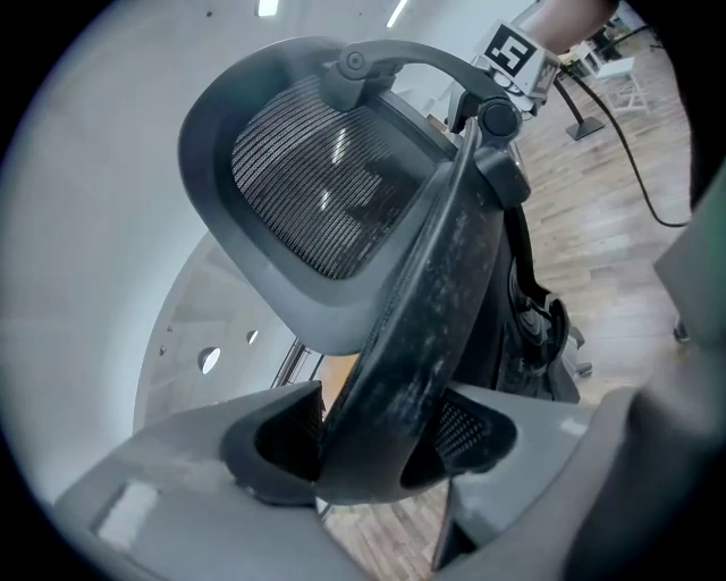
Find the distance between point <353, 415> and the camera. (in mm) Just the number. 74
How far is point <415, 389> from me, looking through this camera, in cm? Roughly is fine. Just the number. 8
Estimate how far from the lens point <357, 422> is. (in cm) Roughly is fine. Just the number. 7
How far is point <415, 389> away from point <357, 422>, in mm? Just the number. 35
